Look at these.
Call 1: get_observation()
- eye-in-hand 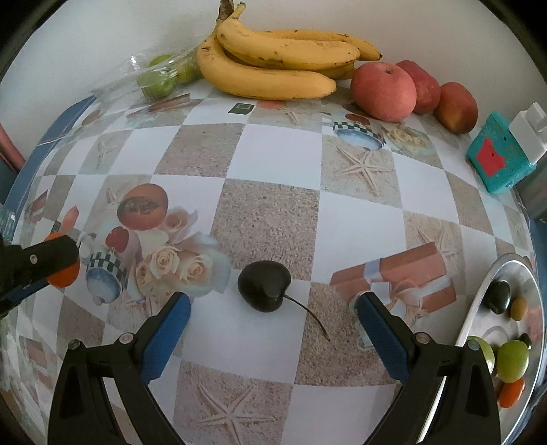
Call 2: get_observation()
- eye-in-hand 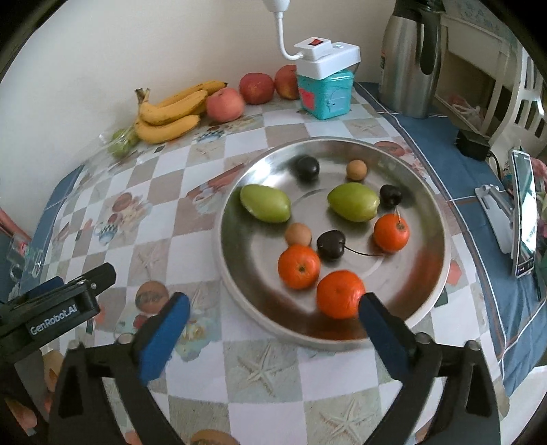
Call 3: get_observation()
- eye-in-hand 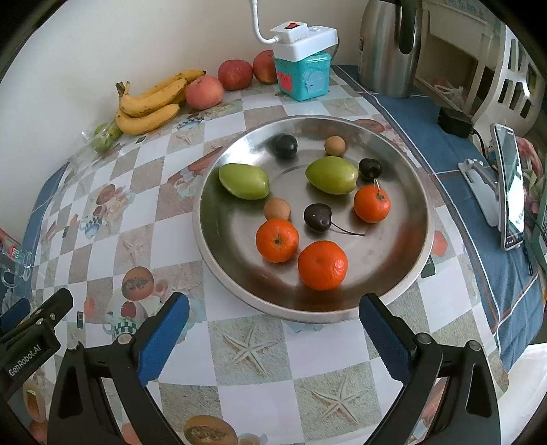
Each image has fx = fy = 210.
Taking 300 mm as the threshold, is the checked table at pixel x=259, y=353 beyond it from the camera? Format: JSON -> {"estimate": false}
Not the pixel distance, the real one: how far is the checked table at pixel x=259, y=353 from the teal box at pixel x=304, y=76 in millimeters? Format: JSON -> {"estimate_mm": 367}
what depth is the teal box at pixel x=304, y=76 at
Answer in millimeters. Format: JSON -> {"estimate_mm": 257}
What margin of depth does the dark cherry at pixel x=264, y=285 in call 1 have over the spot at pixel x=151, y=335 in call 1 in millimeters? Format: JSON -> {"estimate_mm": 33}
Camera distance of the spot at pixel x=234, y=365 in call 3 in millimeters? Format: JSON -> {"estimate_mm": 154}
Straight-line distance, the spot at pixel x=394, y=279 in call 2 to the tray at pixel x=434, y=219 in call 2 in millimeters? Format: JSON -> {"estimate_mm": 77}
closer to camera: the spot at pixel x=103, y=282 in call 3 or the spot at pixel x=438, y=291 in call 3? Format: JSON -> {"estimate": "spot at pixel x=438, y=291 in call 3"}
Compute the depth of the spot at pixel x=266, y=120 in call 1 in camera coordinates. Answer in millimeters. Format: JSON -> {"estimate_mm": 169}
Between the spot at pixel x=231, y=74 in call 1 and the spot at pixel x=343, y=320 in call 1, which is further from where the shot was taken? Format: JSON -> {"estimate": "spot at pixel x=231, y=74 in call 1"}
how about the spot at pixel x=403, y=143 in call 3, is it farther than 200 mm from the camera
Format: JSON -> {"estimate": true}
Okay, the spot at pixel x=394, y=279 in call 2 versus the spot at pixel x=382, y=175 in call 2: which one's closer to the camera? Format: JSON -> {"estimate": "spot at pixel x=394, y=279 in call 2"}
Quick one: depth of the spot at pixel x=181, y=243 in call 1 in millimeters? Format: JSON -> {"estimate_mm": 128}
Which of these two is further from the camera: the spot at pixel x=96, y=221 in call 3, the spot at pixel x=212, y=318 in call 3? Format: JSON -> {"estimate": "spot at pixel x=96, y=221 in call 3"}
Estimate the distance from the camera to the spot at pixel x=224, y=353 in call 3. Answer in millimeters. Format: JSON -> {"estimate_mm": 159}
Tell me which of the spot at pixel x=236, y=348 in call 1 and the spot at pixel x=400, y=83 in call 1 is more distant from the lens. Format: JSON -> {"estimate": "spot at pixel x=400, y=83 in call 1"}
